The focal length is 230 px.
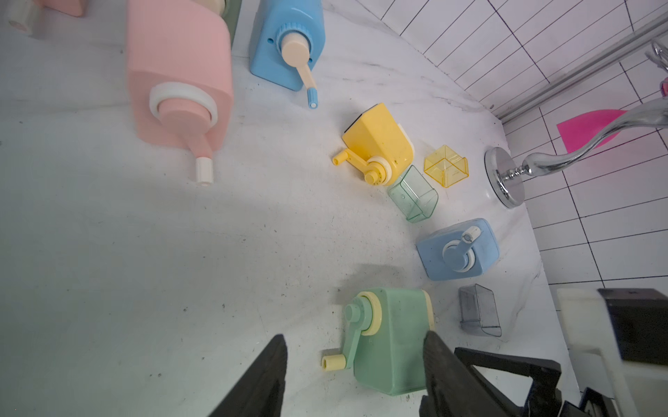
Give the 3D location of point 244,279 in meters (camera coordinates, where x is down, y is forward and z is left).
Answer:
(0.053, 0.188, 0.082)

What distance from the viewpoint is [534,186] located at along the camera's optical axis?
26.62 inches

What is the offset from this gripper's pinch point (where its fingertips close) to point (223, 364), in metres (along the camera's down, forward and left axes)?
(0.052, 0.070, 0.086)

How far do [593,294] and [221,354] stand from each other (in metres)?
0.238

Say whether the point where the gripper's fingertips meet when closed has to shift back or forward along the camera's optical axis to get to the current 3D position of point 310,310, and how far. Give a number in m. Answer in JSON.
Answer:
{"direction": "forward", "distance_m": 0.118}

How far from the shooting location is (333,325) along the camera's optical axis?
223 mm

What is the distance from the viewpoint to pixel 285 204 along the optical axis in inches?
8.98

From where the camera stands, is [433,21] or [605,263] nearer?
[433,21]

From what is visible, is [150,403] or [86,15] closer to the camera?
[150,403]

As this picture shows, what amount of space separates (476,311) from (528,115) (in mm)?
657

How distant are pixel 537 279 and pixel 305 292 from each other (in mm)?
602

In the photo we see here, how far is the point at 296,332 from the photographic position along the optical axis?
7.91 inches

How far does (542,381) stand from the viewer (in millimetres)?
190

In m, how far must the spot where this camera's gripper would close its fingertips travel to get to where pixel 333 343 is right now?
0.140

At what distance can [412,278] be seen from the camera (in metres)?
0.306

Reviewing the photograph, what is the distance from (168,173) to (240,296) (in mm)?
104

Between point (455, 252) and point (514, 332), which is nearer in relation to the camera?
point (455, 252)

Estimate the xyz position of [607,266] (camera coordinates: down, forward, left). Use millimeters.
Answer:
(120, 533, -594)

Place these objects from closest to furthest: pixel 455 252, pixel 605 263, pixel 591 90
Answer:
1. pixel 455 252
2. pixel 605 263
3. pixel 591 90

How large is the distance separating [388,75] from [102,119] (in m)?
0.385

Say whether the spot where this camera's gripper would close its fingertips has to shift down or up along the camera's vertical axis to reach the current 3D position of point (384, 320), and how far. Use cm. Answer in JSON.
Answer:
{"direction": "down", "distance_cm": 3.8}

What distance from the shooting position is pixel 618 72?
1.866 ft

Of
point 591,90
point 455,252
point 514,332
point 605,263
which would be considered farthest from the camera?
point 591,90

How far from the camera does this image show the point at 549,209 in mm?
640

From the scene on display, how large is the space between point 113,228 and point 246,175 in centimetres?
9.5

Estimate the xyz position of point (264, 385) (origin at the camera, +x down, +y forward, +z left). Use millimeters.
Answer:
(51, 73, 25)

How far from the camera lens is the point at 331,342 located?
217mm
